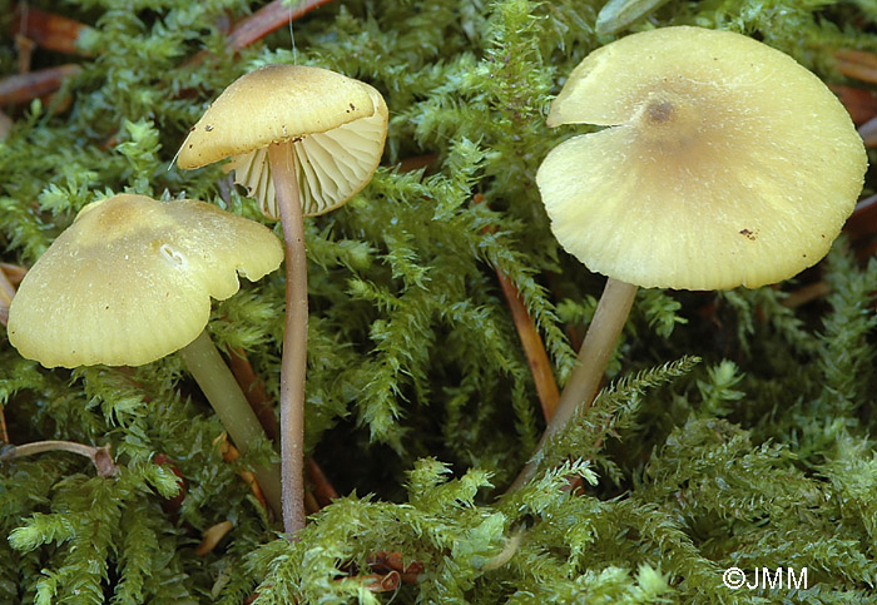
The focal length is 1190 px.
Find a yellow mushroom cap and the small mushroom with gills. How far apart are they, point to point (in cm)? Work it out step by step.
Yellow mushroom cap: pixel (699, 162), depth ≈ 7.9 cm
Small mushroom with gills: pixel (293, 182), depth ≈ 8.5 cm
Difference across the image ≈ 2.8 cm
Depth difference = 8.5 − 7.9 = 0.6 cm
Straight-line distance = √(difference across the image² + depth difference²) = √(2.8² + 0.6²) = 2.9 cm
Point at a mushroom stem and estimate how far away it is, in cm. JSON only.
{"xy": [291, 335], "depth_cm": 8.4}
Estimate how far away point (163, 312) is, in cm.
7.7
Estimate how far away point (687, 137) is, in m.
0.080
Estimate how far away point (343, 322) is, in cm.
9.8
